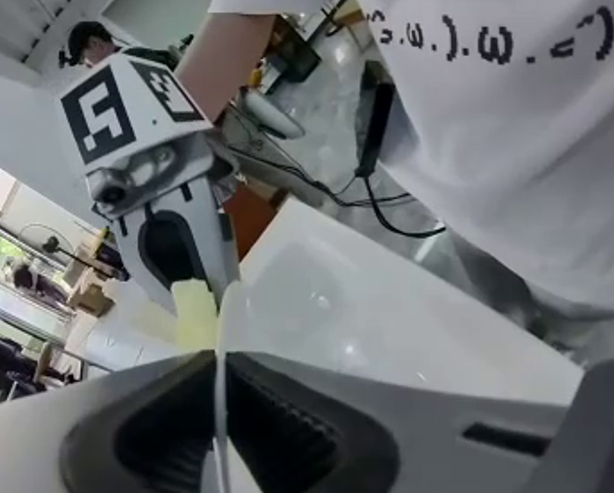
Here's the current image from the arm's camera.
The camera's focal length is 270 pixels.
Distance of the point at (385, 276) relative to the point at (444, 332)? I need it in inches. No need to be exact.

4 in

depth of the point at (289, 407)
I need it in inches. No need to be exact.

3 in

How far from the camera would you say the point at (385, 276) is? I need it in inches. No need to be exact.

16 in

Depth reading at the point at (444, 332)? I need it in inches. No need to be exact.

13 in

